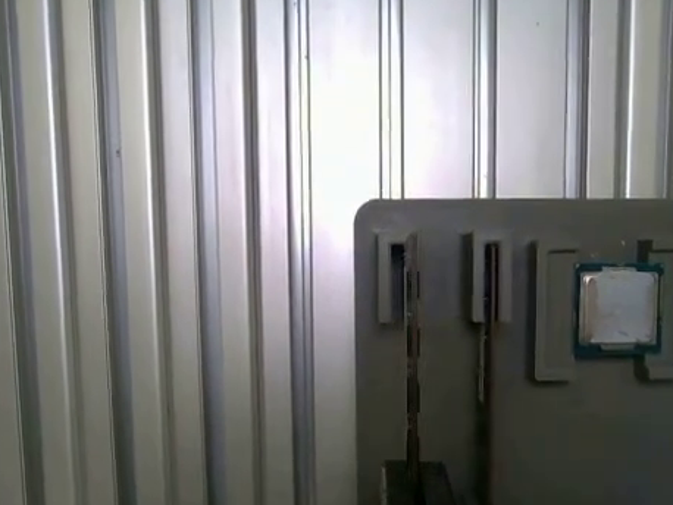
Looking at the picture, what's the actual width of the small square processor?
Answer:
Approximately 3cm
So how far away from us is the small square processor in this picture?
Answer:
Approximately 23cm
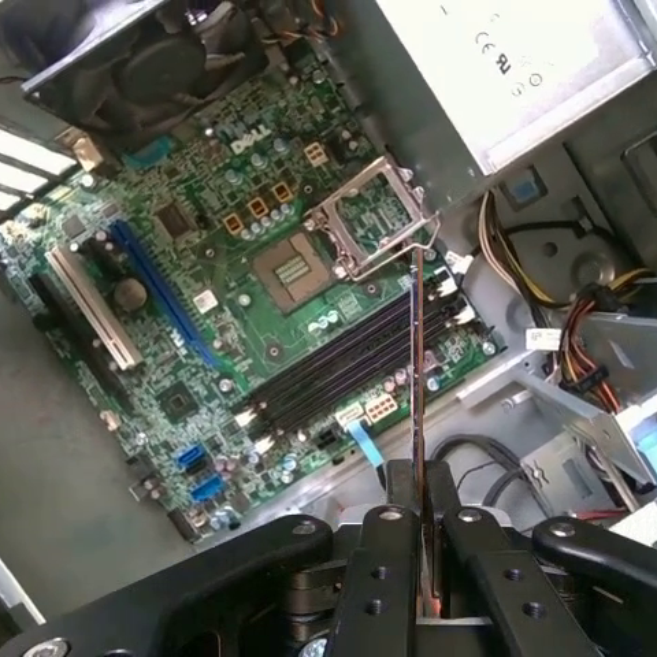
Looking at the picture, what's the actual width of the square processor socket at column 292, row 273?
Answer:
Approximately 4cm
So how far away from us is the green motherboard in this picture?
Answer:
Approximately 34cm
